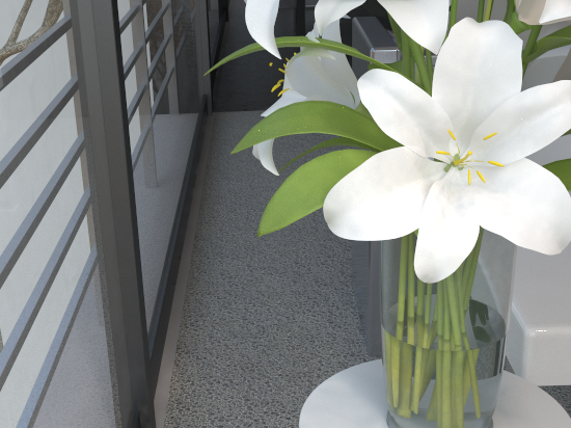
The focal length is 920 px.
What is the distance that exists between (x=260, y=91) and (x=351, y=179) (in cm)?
356

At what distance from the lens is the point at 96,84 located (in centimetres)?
227

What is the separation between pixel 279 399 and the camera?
78.0 inches

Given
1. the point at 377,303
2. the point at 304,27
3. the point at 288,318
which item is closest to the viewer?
the point at 377,303

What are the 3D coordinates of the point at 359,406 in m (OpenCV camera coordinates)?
(0.09, 0.23, 1.08)

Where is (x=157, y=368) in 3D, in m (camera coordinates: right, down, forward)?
(-0.29, 0.35, 2.06)

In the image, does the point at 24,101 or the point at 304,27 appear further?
the point at 304,27

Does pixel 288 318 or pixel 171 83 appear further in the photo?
pixel 171 83

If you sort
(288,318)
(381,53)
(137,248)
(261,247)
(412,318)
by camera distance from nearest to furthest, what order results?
(412,318), (137,248), (381,53), (288,318), (261,247)

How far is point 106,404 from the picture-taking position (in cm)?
235

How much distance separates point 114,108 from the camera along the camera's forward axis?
1.55 m

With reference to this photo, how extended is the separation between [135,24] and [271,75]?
1.40m

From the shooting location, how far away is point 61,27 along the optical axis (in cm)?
250

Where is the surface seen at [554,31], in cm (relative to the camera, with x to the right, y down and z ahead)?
(28, -19, 99)

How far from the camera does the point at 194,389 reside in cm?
203

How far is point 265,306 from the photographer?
240 cm

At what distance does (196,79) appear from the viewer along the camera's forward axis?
4.89m

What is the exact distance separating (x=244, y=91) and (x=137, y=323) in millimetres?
2674

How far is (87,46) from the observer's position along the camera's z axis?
2346 mm

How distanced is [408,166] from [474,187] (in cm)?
6

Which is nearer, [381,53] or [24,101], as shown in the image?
[24,101]

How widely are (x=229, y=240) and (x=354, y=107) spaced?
1892mm

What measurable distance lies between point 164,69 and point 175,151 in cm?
33
